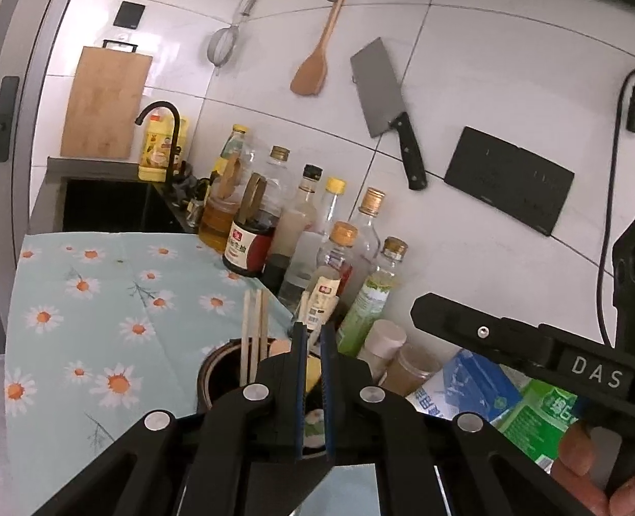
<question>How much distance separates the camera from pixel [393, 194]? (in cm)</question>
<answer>Maybe 48.4 cm.</answer>
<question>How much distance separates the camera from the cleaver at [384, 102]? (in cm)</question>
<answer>Maybe 47.1 cm.</answer>
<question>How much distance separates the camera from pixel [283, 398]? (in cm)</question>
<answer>Maybe 8.1 cm.</answer>
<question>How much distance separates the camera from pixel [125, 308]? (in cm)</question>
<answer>Maybe 40.6 cm.</answer>
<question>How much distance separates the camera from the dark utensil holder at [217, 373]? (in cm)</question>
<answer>Maybe 19.0 cm.</answer>
